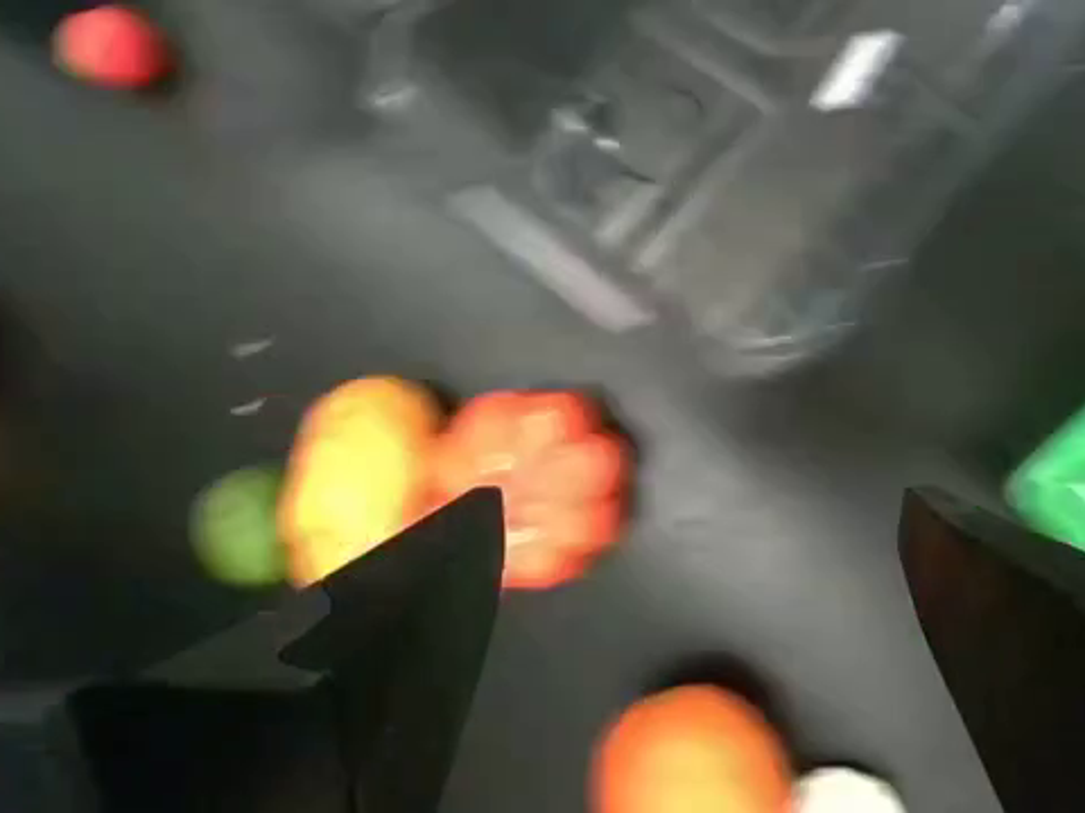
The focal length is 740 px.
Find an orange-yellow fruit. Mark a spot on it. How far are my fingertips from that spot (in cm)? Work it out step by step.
Where the fingertips would meet: at (722, 532), depth: about 10.9 cm
Orange-yellow fruit: at (692, 753), depth: about 26.4 cm
Ahead = object depth - fingertip depth = 26.4 - 10.9 = 15.5 cm
Right of the fingertips: about 0.4 cm
Down from the fingertips: about 10.6 cm
Total distance = sqrt(ahead^2 + right^2 + down^2) = sqrt(15.5^2 + 0.4^2 + 10.6^2) = 18.8 cm
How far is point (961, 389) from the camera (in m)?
0.29
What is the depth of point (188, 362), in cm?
37.7
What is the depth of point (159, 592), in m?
0.38
